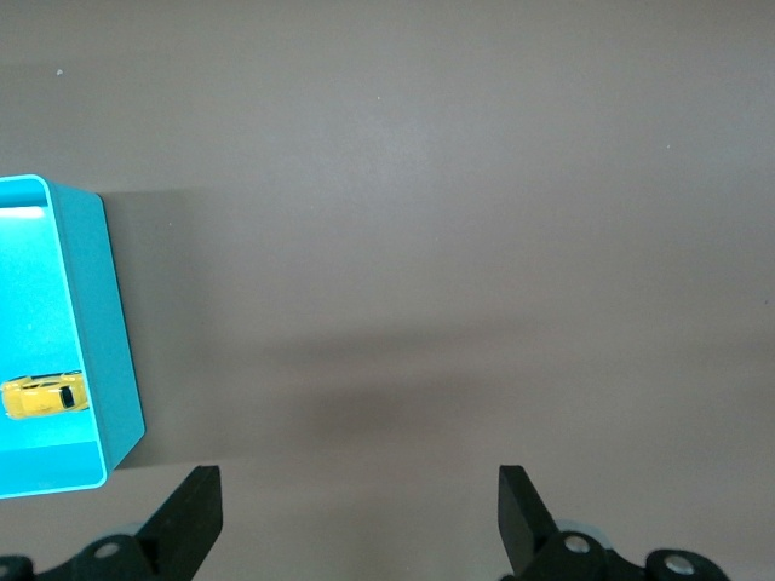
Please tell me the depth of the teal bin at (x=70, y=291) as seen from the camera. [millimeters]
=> 452 mm
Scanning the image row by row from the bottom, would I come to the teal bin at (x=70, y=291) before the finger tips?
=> no
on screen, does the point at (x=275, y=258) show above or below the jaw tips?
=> above
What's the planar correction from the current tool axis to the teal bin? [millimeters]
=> left 302 mm; up 41 mm
